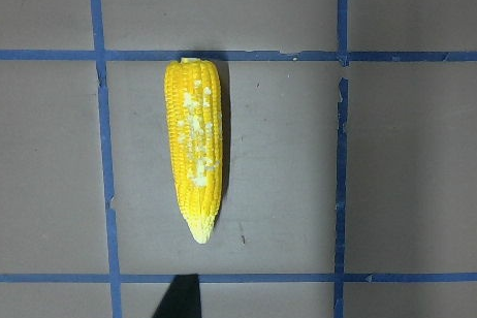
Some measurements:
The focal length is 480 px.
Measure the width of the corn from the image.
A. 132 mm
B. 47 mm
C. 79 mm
B.
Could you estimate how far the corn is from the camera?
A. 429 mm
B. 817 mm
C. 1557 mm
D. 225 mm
A.
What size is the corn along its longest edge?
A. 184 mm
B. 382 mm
A.
